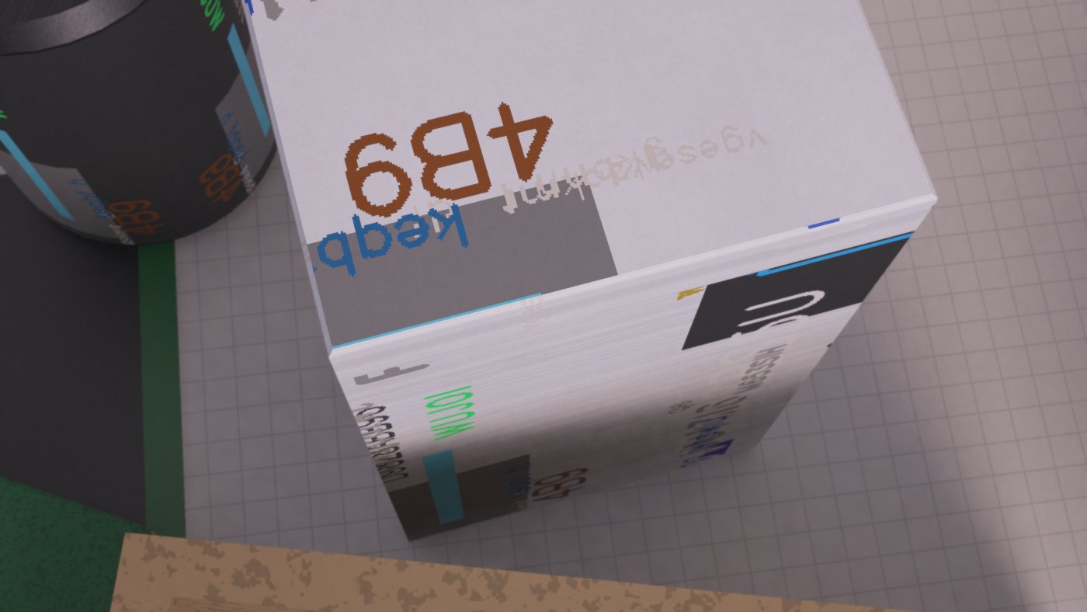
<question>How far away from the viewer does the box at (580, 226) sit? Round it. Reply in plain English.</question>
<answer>Approximately 20 cm.</answer>
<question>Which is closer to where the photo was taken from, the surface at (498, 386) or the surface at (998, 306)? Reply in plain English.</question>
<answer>That's the surface at (498, 386).</answer>
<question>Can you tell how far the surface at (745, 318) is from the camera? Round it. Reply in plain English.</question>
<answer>That's 24 cm.</answer>
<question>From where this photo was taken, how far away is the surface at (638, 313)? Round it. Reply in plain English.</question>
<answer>About 21 cm.</answer>
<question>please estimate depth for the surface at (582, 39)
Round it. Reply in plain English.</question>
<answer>Looks like 21 cm.</answer>
